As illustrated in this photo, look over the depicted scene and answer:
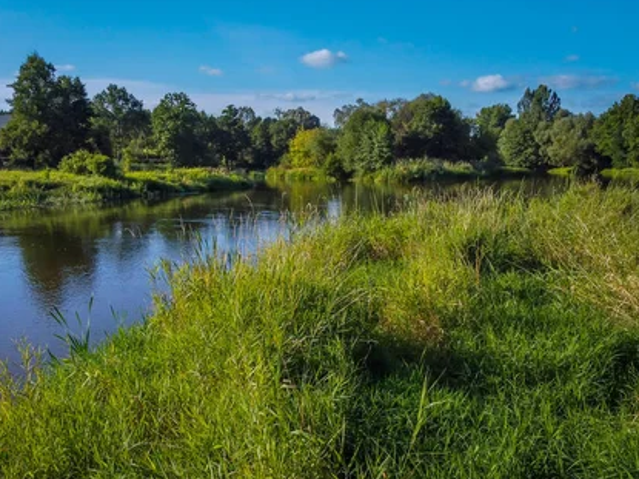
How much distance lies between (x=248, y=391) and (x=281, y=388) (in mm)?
180

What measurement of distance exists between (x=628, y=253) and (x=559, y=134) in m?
59.6

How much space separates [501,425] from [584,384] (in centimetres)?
91

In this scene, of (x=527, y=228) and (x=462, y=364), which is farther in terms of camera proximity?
(x=527, y=228)

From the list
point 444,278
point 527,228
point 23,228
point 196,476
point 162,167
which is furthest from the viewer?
point 162,167

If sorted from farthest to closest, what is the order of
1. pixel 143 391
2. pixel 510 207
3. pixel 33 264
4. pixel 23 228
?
pixel 23 228 → pixel 33 264 → pixel 510 207 → pixel 143 391

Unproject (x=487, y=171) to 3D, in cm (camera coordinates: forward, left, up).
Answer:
(5870, -1716, 687)

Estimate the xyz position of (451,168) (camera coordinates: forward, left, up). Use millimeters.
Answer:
(53958, -12476, 6641)

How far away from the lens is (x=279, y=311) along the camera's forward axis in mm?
4030

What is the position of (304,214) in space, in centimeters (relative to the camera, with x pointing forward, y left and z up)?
(869, 25, 38)

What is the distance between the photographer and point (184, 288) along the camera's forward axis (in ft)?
17.2

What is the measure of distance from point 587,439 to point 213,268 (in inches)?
134

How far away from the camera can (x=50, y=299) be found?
9254mm

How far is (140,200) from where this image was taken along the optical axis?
31.6 meters

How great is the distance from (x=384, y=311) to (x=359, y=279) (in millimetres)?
1175

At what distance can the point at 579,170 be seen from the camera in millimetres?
56020

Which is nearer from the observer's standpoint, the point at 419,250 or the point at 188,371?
the point at 188,371

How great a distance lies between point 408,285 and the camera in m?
5.37

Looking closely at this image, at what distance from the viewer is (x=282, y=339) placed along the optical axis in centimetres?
373

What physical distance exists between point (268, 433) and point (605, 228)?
5.91 meters

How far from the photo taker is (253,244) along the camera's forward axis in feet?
25.2

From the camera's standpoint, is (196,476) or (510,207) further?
(510,207)

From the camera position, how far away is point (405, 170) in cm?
4958
